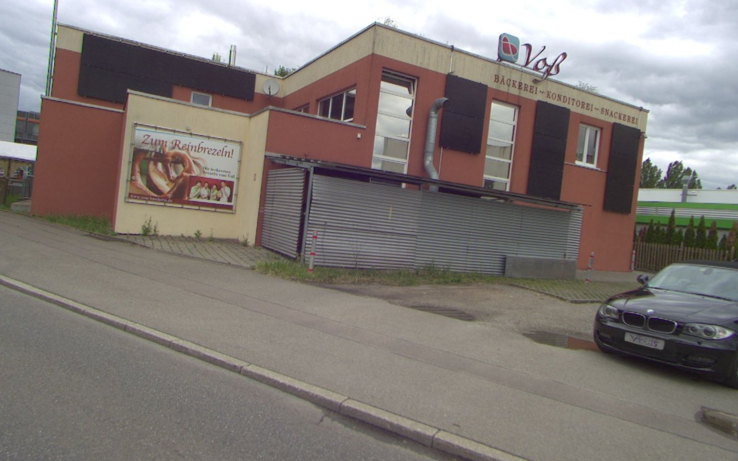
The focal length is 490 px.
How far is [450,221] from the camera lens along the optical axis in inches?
516

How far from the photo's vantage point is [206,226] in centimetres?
1491

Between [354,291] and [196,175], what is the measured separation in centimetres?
744

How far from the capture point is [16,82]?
5629 centimetres

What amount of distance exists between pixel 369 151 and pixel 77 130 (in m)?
10.3

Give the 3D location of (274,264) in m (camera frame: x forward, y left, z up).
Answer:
(10.65, 2.06, -0.72)

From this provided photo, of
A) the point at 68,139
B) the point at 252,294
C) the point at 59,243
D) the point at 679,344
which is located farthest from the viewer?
the point at 68,139

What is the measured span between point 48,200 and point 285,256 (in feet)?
32.6

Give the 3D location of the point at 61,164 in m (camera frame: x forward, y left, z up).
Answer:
(16.50, 10.61, 2.19)

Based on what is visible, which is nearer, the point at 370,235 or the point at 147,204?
the point at 370,235

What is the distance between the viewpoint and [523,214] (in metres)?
14.3

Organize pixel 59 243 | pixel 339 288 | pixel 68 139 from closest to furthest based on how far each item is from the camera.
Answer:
pixel 339 288
pixel 59 243
pixel 68 139

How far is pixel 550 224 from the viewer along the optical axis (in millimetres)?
14807

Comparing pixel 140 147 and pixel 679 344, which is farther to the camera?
pixel 140 147

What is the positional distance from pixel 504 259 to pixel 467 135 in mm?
4764

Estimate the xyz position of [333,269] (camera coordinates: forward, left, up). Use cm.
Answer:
(1113, 82, -85)

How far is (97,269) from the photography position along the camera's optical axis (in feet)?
28.8

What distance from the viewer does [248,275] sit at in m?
9.85

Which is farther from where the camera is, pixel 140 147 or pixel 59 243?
pixel 140 147

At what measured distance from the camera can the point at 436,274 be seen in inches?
496

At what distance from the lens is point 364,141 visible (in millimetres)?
15004

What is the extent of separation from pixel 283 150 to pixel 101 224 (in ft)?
22.2

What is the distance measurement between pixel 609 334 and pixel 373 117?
10051mm
